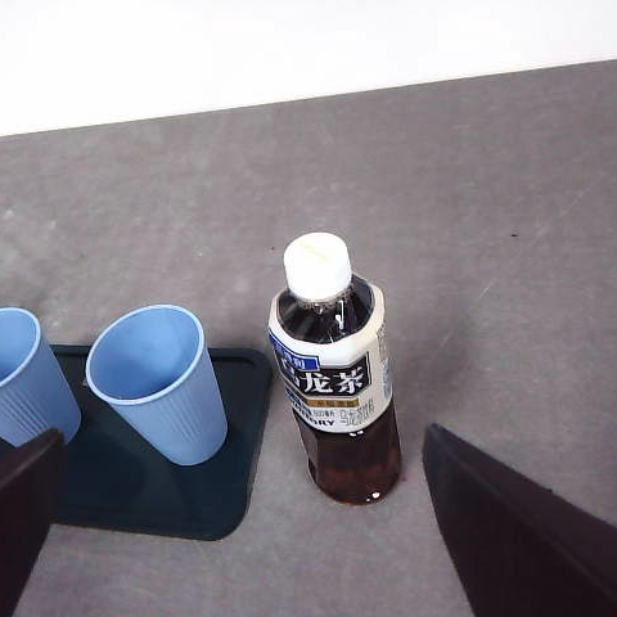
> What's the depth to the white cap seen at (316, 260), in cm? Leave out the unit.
26.5
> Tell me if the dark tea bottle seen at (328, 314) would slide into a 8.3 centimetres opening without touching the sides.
Yes
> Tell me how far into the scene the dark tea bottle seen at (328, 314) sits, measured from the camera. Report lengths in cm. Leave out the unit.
27.7
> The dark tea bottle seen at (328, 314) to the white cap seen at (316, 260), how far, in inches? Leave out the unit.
1.1
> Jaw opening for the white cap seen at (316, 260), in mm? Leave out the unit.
30
